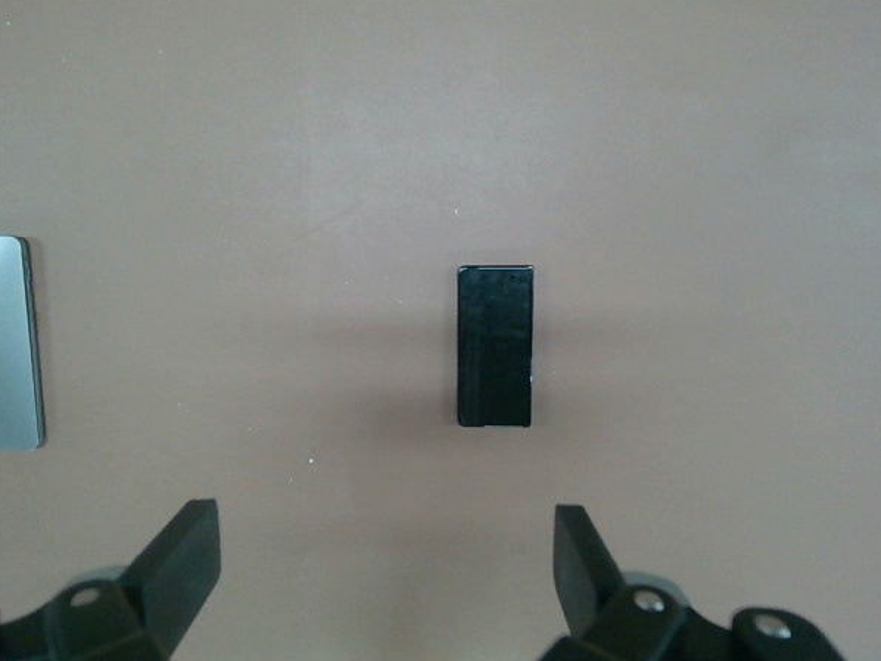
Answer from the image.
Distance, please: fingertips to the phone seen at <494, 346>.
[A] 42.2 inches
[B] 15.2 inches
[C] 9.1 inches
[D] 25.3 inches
[B] 15.2 inches
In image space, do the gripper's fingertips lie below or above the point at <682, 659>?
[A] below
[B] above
[B] above
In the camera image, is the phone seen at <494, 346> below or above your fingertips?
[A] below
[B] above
[B] above
